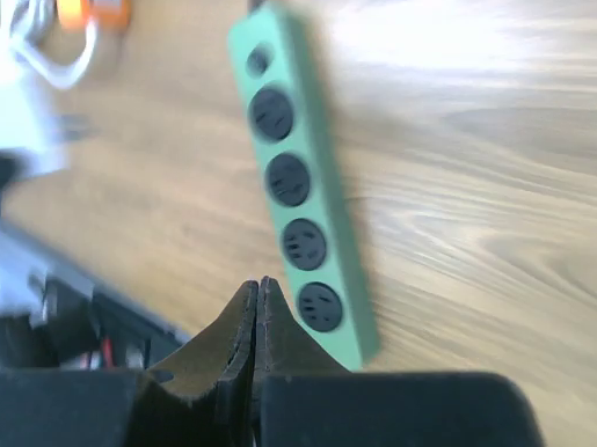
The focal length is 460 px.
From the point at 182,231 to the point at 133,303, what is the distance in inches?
5.10

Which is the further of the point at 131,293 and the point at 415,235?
the point at 131,293

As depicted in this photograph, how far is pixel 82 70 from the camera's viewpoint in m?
0.414

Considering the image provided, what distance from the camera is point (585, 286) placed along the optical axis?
0.247m

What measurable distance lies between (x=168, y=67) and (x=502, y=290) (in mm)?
305

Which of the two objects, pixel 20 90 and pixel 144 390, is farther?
pixel 20 90

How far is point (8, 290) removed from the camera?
65.9 centimetres

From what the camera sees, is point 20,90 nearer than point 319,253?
Yes

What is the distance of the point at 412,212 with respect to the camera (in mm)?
291

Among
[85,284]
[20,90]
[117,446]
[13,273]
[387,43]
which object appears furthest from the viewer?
[13,273]

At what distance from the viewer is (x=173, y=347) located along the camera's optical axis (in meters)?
0.461

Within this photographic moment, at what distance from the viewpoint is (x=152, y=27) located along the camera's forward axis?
383 mm

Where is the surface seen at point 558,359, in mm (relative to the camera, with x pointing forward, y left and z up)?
(262, -146, -77)

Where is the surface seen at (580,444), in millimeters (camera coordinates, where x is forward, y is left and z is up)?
(265, -161, -126)

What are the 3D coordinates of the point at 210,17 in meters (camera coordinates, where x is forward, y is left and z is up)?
(0.346, 0.067, 0.156)

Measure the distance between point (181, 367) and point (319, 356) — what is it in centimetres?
2.5

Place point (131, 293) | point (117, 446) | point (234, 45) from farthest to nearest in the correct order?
point (131, 293) → point (234, 45) → point (117, 446)

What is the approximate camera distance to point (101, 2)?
14.54 inches

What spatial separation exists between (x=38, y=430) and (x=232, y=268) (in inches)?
14.30

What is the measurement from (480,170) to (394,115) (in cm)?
6.1

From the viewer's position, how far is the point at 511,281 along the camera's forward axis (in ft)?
0.875

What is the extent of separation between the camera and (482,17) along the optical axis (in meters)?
0.246

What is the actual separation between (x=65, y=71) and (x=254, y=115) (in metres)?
0.283
